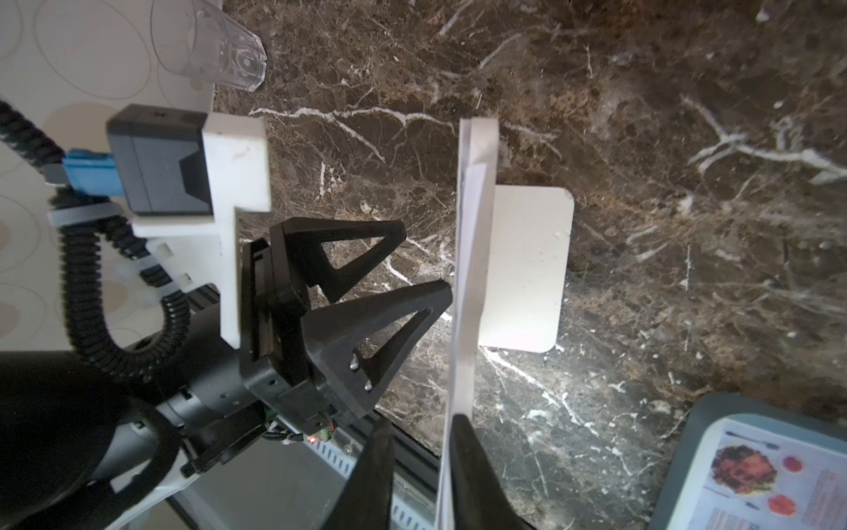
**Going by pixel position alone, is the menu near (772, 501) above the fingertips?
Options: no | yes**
no

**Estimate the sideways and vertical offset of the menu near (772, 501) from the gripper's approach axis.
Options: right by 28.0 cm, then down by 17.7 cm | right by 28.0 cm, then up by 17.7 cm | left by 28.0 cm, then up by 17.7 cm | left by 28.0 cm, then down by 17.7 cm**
right by 28.0 cm, then down by 17.7 cm

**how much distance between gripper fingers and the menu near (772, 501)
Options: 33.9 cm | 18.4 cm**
33.9 cm

